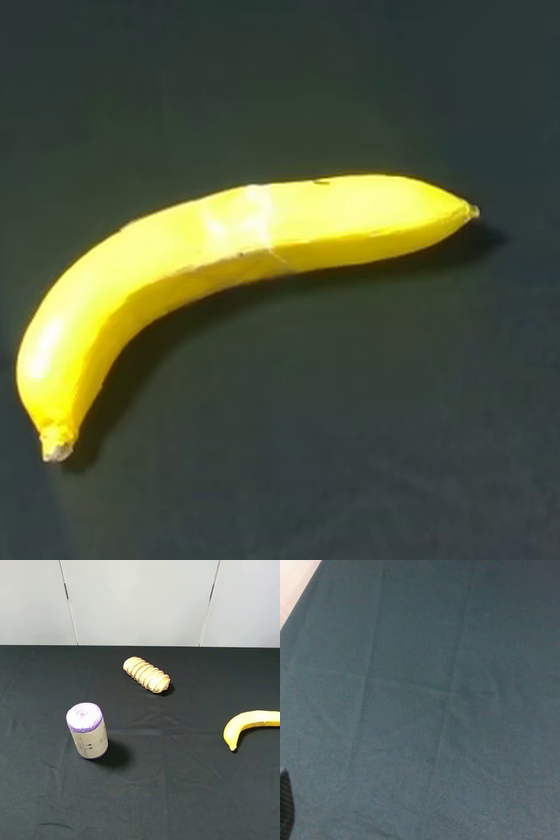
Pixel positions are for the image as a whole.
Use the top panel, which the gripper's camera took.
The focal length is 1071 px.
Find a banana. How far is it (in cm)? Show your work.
Position in the image: (223, 249)
Edges: (16, 387), (386, 174)
Apparent size = √((386 - 16)² + (387 - 174)²) = 427 px
Actual size ≈ 16.7 cm
Distance = focal length · actual size / apparent size = 1071 · 16.7 / 427 = 41.9 cm
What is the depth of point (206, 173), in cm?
49.2
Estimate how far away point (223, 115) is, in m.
0.515
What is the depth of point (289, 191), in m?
0.430
